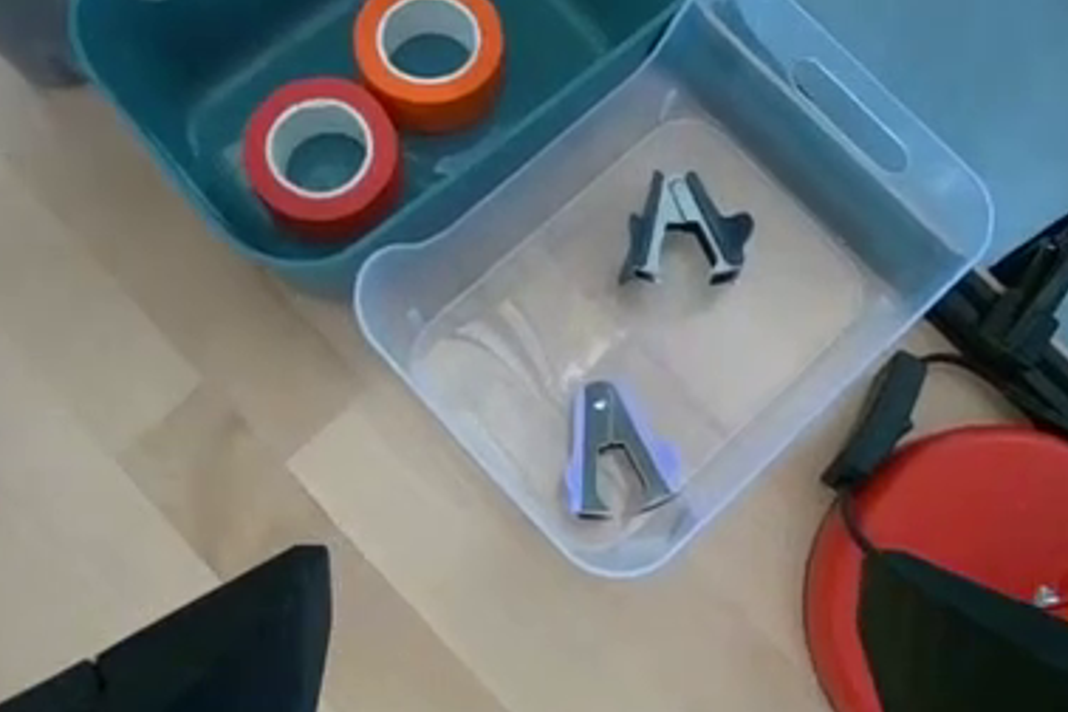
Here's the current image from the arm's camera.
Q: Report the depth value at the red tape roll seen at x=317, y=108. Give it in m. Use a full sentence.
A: The red tape roll seen at x=317, y=108 is at a depth of 0.370 m.
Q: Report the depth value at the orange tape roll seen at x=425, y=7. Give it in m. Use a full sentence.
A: The orange tape roll seen at x=425, y=7 is at a depth of 0.382 m.
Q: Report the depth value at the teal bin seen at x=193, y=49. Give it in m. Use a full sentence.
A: The teal bin seen at x=193, y=49 is at a depth of 0.363 m.
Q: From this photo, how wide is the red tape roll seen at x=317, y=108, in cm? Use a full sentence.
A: A gripper closing on the red tape roll seen at x=317, y=108 needs an opening of about 6.1 cm.
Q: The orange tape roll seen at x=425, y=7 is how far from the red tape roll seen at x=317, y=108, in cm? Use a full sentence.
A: As the crow flies, the red tape roll seen at x=317, y=108 to the orange tape roll seen at x=425, y=7 is 6.4 cm.
